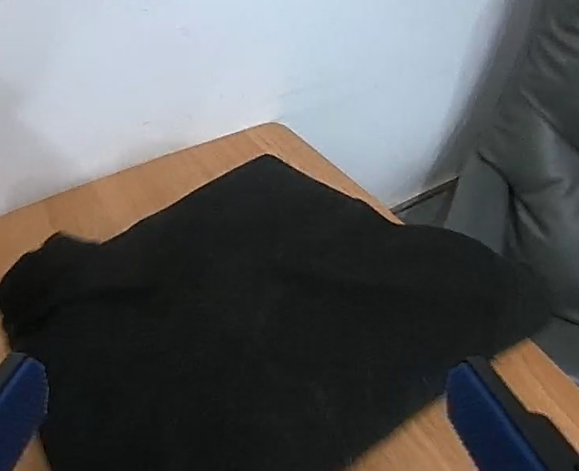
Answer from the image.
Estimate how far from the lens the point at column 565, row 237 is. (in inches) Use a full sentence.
The distance from the camera to the point at column 565, row 237 is 29.2 in.

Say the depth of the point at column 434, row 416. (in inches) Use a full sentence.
The camera is separated from the point at column 434, row 416 by 13.5 in.

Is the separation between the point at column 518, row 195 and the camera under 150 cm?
yes

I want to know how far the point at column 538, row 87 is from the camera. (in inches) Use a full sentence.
The camera is separated from the point at column 538, row 87 by 29.2 in.

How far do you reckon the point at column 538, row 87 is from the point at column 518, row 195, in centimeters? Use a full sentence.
The segment joining the point at column 538, row 87 and the point at column 518, row 195 has a length of 19.0 cm.

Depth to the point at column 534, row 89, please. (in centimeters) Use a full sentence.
The distance between the lens and the point at column 534, row 89 is 75.0 cm.

